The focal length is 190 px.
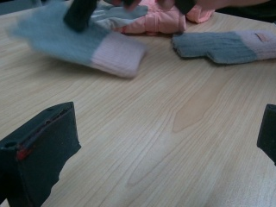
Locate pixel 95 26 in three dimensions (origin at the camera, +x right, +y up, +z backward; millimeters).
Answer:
(-55, 100, -247)

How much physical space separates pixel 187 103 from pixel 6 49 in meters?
0.285

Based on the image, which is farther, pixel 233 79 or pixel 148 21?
pixel 148 21

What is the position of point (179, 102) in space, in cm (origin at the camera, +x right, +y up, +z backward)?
(4.3, 0.1, -19.1)

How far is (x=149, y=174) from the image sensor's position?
13.2 cm

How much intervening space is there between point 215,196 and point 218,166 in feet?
0.077

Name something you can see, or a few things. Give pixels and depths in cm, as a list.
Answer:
- pale wooden table [148, 129]: 16.4 cm

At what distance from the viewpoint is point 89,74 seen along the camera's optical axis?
0.773 feet

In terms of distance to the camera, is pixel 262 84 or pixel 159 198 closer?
pixel 159 198

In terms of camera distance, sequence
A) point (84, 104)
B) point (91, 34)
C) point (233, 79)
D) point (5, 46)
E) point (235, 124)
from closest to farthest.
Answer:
point (235, 124), point (84, 104), point (233, 79), point (91, 34), point (5, 46)

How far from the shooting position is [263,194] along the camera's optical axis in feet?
0.386

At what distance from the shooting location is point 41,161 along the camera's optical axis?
68mm

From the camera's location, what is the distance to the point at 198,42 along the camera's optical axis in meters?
0.280

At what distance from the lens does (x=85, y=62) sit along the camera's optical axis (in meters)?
0.224

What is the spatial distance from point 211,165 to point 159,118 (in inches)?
2.37

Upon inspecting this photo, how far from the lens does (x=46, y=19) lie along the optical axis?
23.4 centimetres

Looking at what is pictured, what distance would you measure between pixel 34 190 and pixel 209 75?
0.214 metres

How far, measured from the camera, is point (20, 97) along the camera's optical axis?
0.206m
